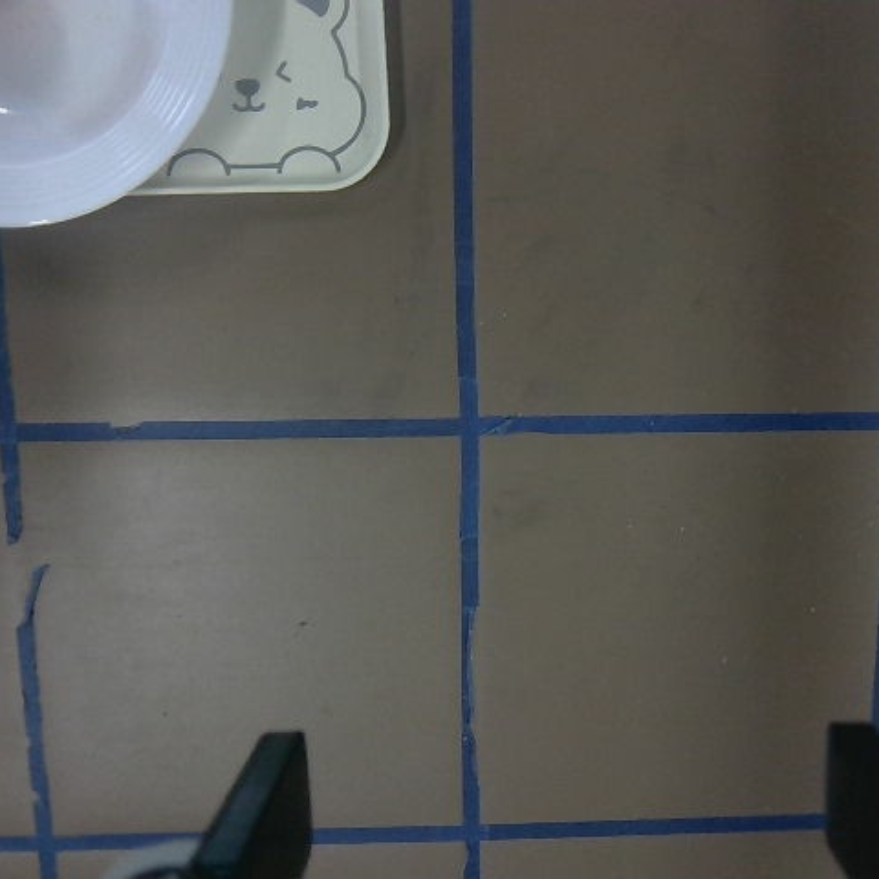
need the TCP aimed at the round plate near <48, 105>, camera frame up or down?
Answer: up
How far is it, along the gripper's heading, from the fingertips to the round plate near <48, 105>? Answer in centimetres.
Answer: 28.5 cm
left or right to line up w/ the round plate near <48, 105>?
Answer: left
